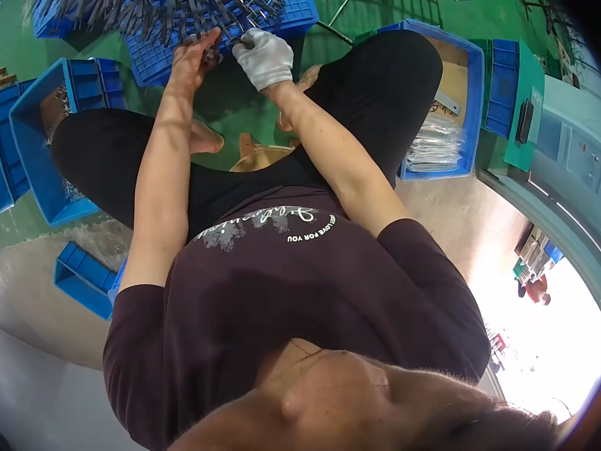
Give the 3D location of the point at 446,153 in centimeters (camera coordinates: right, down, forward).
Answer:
(42.0, -19.9, 53.9)

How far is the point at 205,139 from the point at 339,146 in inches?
15.93

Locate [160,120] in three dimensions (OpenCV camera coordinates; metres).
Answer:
(-0.206, -0.158, 0.273)

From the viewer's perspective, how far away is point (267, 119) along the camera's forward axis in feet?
2.149

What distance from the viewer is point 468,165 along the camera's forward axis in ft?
1.855

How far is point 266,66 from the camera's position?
29.1 cm

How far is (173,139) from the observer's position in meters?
0.285

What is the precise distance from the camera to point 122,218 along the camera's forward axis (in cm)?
32.7

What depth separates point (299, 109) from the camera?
317 mm

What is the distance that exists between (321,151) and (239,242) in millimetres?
186

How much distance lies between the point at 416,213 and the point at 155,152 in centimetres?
108.7

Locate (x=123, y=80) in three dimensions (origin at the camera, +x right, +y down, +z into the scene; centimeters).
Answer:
(-53.0, -45.0, 44.7)

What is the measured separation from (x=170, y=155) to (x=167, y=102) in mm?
89

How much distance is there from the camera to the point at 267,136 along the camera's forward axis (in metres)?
0.685

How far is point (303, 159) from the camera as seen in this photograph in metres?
0.399

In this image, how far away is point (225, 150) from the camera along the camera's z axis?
0.657 meters

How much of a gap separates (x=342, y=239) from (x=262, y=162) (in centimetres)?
33.4

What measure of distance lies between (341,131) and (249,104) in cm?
43.0
